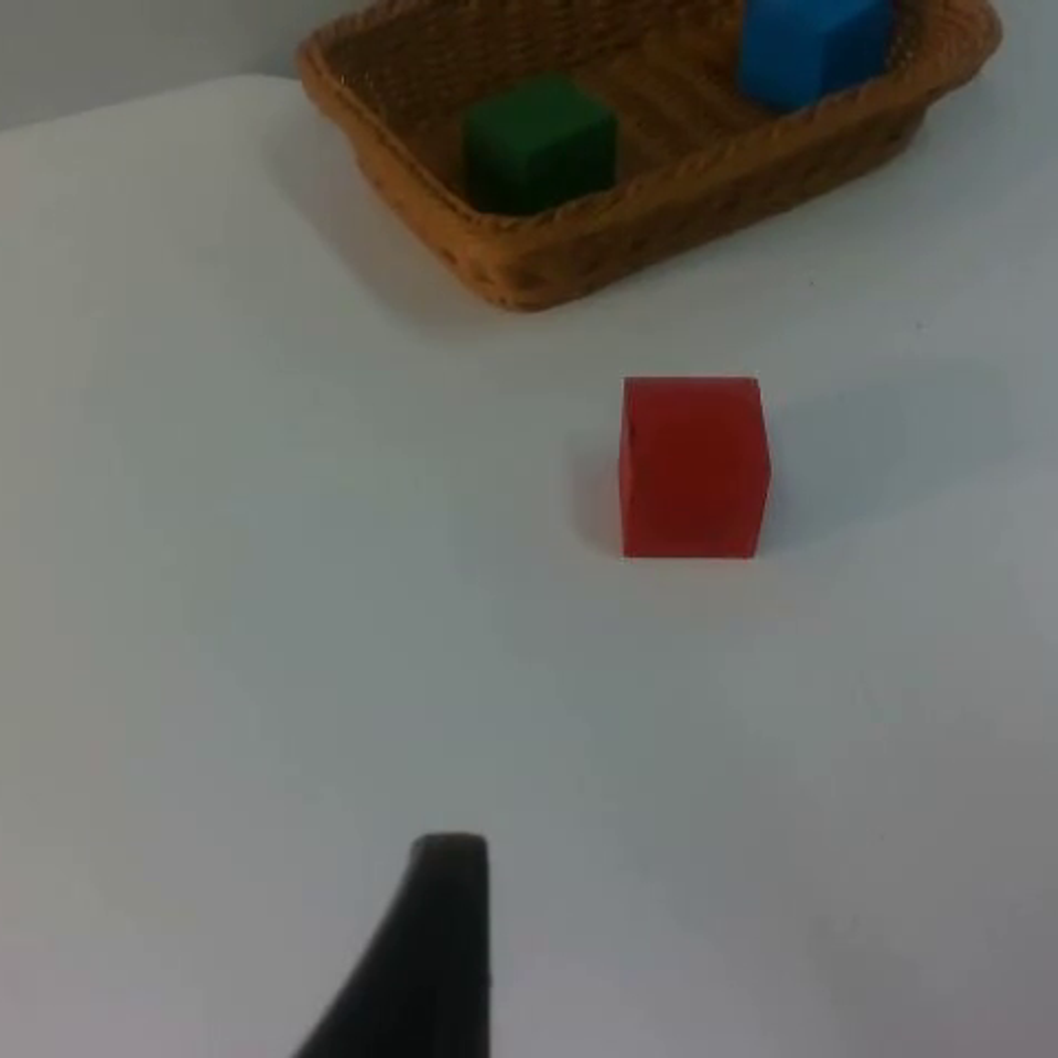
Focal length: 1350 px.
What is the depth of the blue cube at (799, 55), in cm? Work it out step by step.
True size: about 6.8 cm
Edges: (741, 55), (887, 55)
Size in pixels = 887 - 741 = 146 px
Depth = focal length * true size / size in pixels = 1350 * 6.8 / 146 = 62.9 cm
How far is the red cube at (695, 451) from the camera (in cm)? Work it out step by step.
True size: about 6.5 cm
Edges: (695, 380), (695, 556)
Size in pixels = 556 - 380 = 176 px
Depth = focal length * true size / size in pixels = 1350 * 6.5 / 176 = 49.9 cm
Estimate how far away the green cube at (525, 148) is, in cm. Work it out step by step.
True size: about 6.9 cm
Edges: (466, 168), (615, 119)
Size in pixels = sqrt((615 - 466)^2 + (168 - 119)^2) = 157 px
Depth = focal length * true size / size in pixels = 1350 * 6.9 / 157 = 59.3 cm
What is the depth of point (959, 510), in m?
0.521
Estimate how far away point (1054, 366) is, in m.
0.570
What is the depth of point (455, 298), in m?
0.611
